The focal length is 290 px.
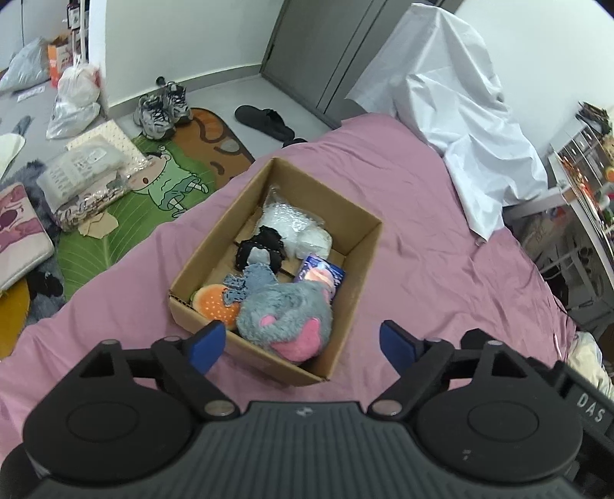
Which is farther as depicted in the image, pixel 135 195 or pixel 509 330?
pixel 135 195

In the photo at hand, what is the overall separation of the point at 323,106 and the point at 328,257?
119.5 cm

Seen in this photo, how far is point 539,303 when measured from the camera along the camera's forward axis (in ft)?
1.728

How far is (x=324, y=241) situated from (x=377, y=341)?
144 mm

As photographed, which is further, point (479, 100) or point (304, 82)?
point (304, 82)

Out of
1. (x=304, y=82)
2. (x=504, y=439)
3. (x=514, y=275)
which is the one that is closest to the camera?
(x=504, y=439)

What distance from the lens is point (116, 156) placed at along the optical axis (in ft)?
2.513

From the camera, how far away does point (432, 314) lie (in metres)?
0.391

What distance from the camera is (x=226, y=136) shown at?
1.049 m

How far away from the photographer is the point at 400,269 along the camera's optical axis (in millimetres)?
409

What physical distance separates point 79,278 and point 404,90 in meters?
0.997

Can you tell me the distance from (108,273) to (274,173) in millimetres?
229

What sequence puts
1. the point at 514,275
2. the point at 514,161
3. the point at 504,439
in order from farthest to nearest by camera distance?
the point at 514,161
the point at 514,275
the point at 504,439

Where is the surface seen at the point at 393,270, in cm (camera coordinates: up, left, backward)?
(-2.1, -13.2, -40.6)

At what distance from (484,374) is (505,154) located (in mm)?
824

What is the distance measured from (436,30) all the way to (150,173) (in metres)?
0.978

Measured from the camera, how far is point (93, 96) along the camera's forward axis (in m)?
0.751

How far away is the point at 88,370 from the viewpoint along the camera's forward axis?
0.221ft

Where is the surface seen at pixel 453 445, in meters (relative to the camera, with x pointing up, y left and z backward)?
(-0.039, -0.030, -0.043)

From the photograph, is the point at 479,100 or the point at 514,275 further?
the point at 479,100

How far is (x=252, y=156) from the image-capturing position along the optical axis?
1041 millimetres

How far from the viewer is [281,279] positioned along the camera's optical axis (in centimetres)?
34.2

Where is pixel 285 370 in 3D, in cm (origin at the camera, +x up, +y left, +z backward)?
(-9.6, 1.5, -22.5)
